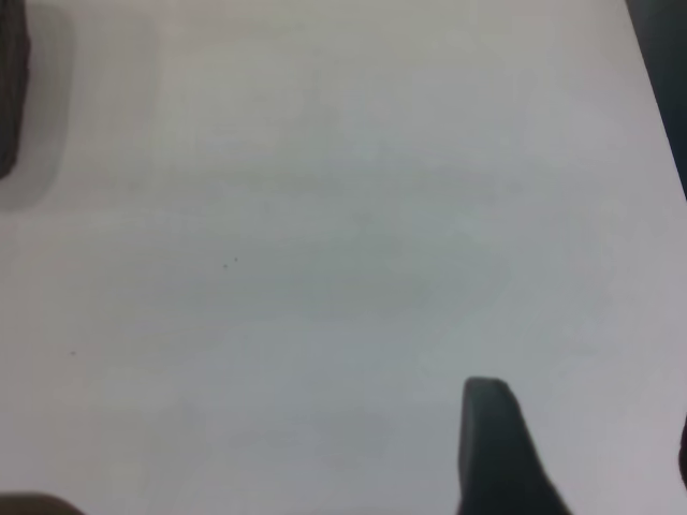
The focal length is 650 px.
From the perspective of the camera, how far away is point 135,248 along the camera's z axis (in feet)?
1.529

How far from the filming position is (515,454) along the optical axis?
0.317 feet

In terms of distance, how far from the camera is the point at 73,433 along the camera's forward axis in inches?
16.11

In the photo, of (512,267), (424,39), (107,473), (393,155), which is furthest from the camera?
(424,39)

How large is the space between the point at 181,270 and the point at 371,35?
0.265 metres

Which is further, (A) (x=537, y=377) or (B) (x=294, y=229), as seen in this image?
(B) (x=294, y=229)

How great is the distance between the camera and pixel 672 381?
0.441 meters

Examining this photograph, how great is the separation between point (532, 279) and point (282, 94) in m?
0.245

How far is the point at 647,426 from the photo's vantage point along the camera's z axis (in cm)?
42.7

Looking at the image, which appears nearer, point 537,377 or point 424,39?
point 537,377

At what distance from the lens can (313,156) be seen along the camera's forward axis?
1.664 ft

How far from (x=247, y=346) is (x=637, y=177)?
325mm

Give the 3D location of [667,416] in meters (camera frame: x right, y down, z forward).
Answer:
(0.215, 0.101, 0.431)

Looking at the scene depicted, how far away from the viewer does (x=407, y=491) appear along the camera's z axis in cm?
40.3

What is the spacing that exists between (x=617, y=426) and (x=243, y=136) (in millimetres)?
338

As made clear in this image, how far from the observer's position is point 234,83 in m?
0.534

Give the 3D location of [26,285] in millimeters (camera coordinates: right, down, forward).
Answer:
(-213, 16, 450)

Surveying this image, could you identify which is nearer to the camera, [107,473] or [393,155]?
[107,473]

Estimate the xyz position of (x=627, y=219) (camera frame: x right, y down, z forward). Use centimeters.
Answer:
(21.7, -3.3, 49.5)

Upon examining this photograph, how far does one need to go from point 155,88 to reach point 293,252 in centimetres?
18.5

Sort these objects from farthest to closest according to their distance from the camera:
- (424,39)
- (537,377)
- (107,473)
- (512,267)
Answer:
(424,39), (512,267), (537,377), (107,473)

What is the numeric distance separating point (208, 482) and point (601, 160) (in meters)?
0.376

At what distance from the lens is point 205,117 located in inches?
20.39
